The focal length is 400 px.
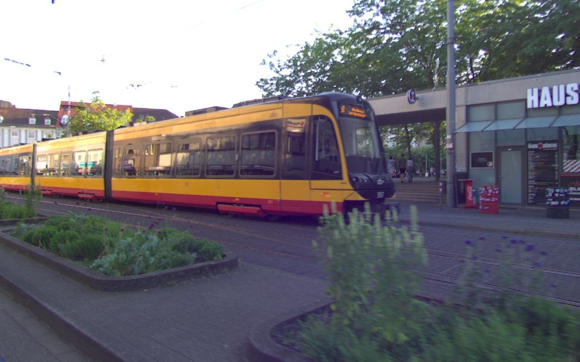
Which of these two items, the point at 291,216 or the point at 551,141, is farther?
the point at 551,141

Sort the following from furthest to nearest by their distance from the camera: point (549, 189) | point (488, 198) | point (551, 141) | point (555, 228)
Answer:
point (551, 141)
point (488, 198)
point (549, 189)
point (555, 228)

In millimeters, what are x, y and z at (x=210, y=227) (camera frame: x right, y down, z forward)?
(-2050, 1151, 10337)

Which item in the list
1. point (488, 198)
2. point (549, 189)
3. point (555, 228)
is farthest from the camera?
point (488, 198)

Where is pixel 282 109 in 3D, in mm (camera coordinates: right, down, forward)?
(-194, -1833, 10402)

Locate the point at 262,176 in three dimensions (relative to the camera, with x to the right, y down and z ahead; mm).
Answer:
(-747, -114, 10898)

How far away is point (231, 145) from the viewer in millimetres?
15628

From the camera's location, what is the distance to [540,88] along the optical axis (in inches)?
533

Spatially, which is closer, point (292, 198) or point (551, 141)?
point (292, 198)

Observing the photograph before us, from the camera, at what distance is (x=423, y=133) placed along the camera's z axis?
179 ft

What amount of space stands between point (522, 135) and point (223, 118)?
1069 centimetres

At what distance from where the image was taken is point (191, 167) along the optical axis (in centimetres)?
1567

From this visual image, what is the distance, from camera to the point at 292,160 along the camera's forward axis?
10.1 metres

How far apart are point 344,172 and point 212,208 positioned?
16.9ft

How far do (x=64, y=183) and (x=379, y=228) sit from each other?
725 inches

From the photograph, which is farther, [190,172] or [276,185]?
[190,172]

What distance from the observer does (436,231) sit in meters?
9.02

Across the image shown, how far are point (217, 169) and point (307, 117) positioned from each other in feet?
12.8

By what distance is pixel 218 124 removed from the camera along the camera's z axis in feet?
40.4

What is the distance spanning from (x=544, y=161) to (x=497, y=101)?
271 cm

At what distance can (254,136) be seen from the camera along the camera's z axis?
1124 cm

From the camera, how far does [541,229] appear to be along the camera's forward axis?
8455mm

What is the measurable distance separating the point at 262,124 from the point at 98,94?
4059cm
